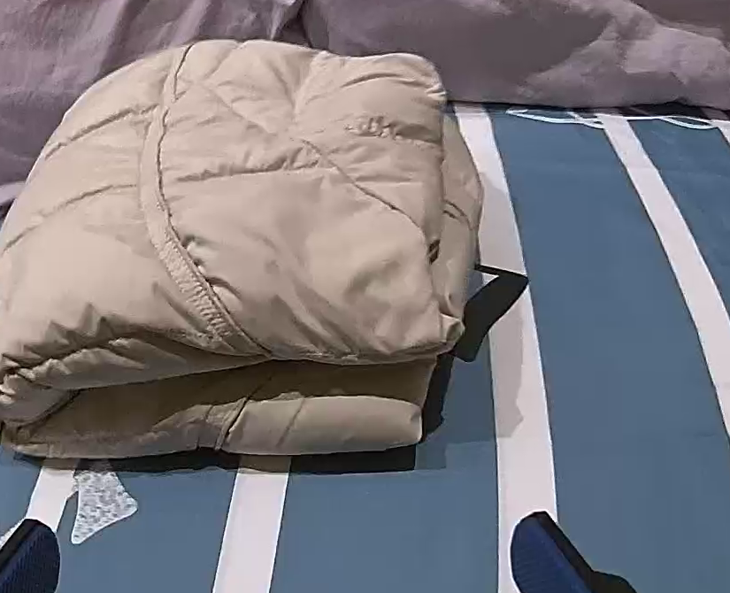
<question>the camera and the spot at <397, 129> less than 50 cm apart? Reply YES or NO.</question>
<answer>YES.</answer>
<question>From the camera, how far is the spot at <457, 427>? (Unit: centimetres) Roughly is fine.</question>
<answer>25 cm.</answer>
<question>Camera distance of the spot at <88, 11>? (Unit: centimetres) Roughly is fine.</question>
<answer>42 cm.</answer>
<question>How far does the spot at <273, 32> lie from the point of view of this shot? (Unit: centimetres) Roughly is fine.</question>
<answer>46 cm.</answer>
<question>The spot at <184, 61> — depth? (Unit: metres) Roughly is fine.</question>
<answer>0.32 m.</answer>
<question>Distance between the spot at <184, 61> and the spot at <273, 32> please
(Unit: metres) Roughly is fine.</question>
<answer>0.16 m.</answer>
